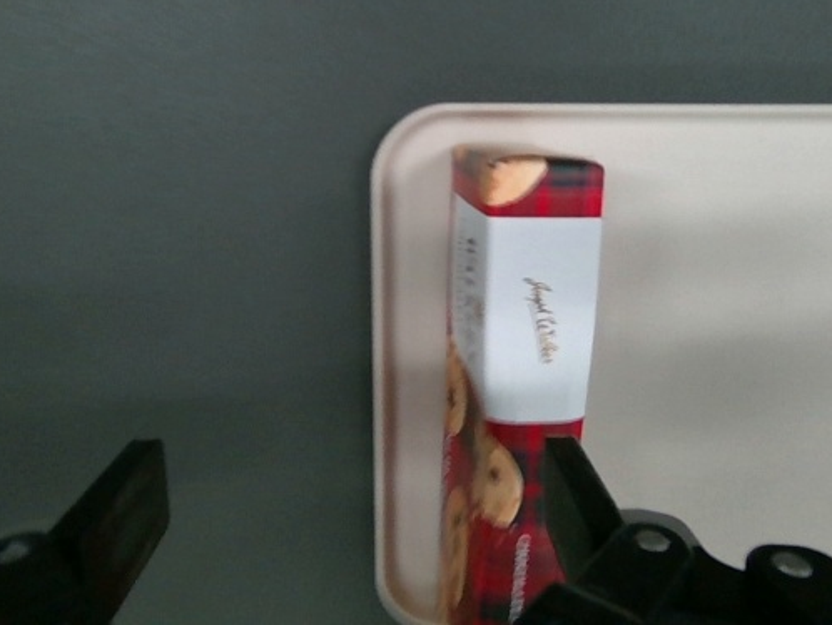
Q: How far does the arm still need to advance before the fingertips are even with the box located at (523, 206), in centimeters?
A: 2.8 cm.
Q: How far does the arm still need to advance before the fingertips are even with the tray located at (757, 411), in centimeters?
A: 9.8 cm.
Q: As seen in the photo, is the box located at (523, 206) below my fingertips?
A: No.
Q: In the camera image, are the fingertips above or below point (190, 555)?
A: Above.
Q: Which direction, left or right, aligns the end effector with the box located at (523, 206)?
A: Right.
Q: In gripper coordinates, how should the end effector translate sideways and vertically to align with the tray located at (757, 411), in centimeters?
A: Right by 16.2 cm, then down by 3.9 cm.
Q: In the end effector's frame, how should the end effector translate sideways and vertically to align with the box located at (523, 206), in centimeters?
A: Right by 4.8 cm, then up by 5.6 cm.
